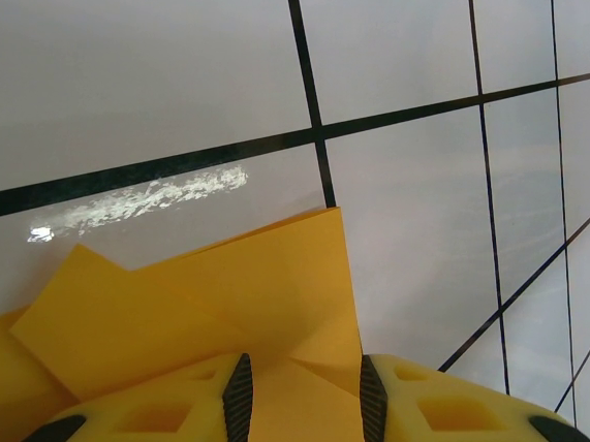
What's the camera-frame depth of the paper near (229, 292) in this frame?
The picture puts the paper near (229, 292) at a depth of 95 mm.
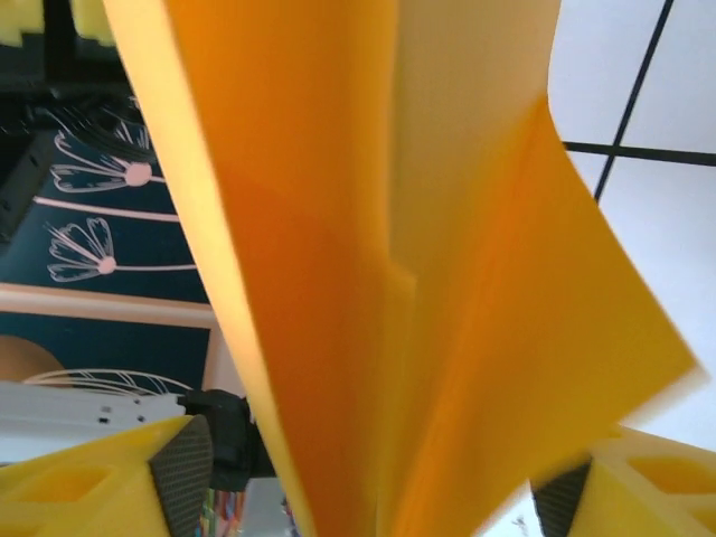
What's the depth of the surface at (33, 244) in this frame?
The picture puts the surface at (33, 244) at a depth of 616 mm.
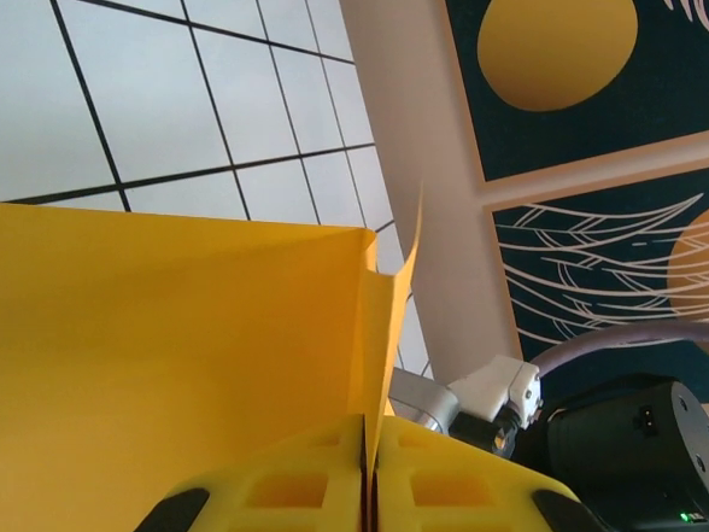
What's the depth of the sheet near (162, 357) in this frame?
The picture puts the sheet near (162, 357) at a depth of 136 mm.
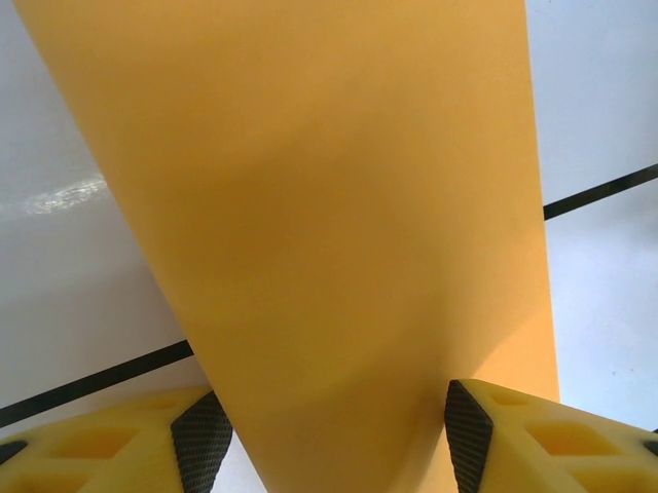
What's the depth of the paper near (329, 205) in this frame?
The picture puts the paper near (329, 205) at a depth of 73 mm.
